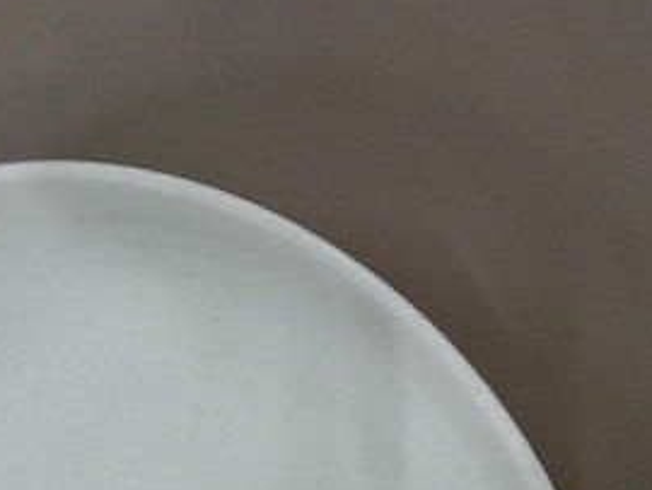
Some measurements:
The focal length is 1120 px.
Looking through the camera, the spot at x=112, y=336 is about 22.9 cm away.
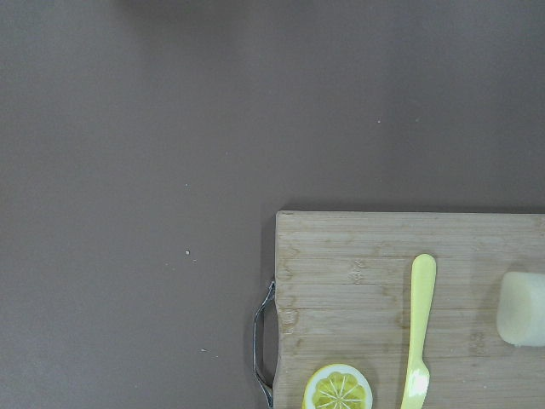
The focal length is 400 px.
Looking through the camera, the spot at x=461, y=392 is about 36.0 cm away.
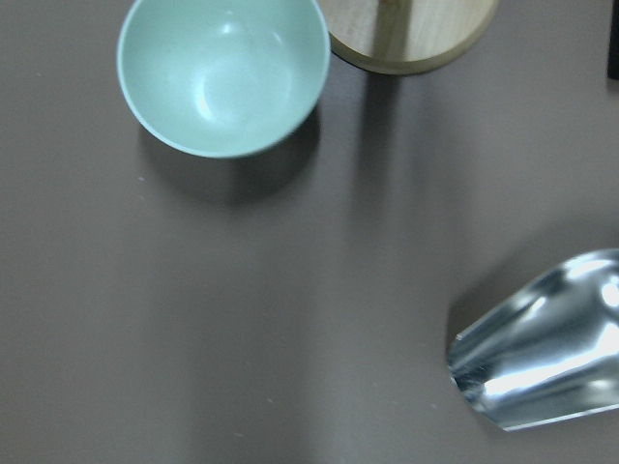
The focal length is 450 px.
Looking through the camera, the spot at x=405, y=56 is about 32.5 cm away.
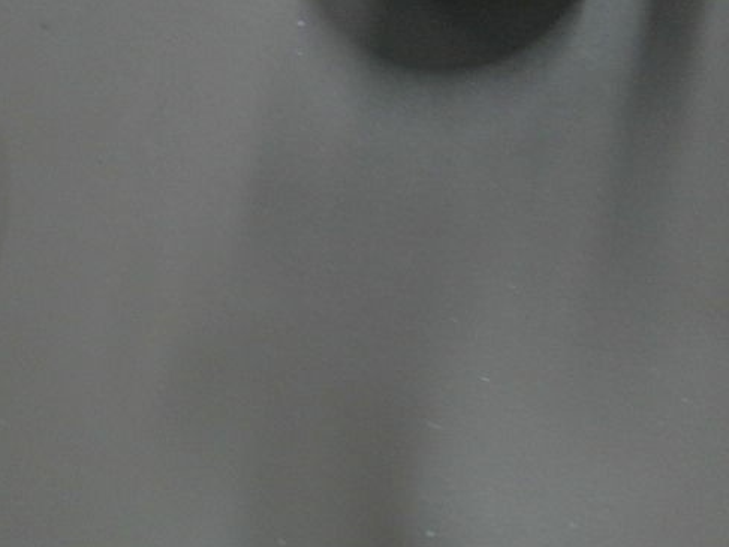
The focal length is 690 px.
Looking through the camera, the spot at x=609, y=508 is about 32.0 cm away.
